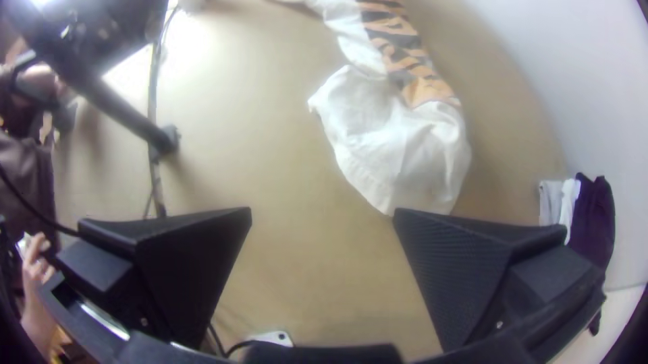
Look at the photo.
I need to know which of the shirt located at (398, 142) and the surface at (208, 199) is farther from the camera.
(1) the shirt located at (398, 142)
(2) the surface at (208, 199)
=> 2
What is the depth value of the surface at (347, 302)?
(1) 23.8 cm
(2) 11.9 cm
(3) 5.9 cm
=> 1
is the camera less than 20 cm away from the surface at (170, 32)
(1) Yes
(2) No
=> 2
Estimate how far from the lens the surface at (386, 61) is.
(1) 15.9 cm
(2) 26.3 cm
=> 2
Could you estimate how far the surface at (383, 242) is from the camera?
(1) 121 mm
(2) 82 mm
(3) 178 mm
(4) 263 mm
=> 4
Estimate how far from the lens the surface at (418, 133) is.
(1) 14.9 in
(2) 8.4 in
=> 2
